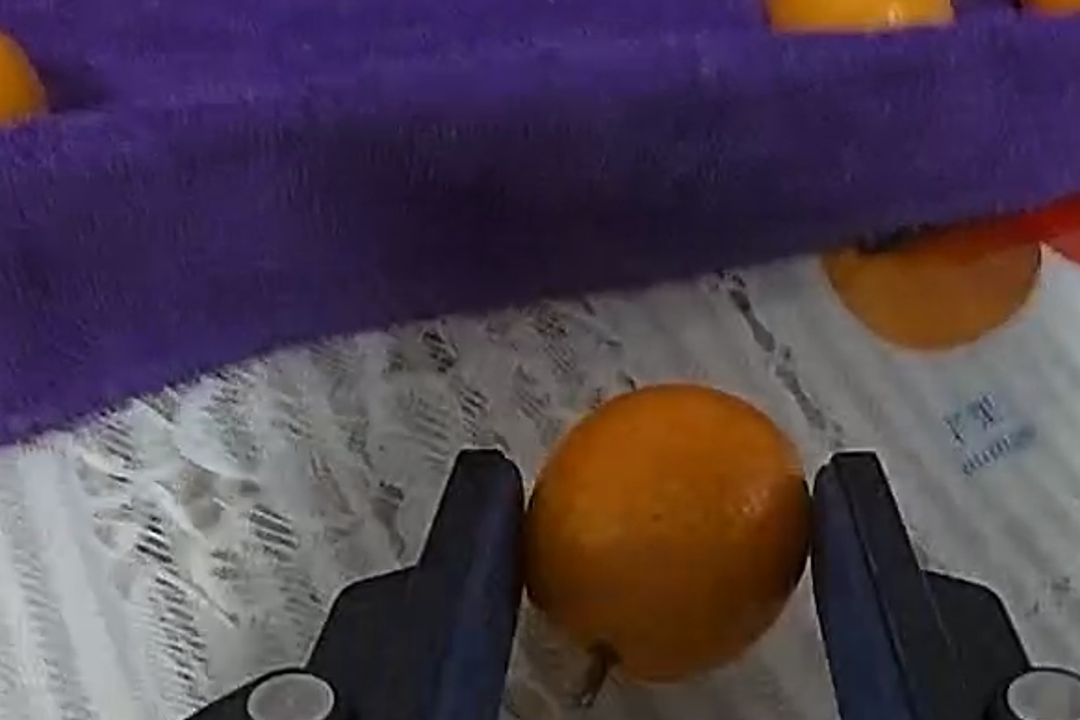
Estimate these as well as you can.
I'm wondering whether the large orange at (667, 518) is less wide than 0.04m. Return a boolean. true
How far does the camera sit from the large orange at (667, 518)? ~110mm
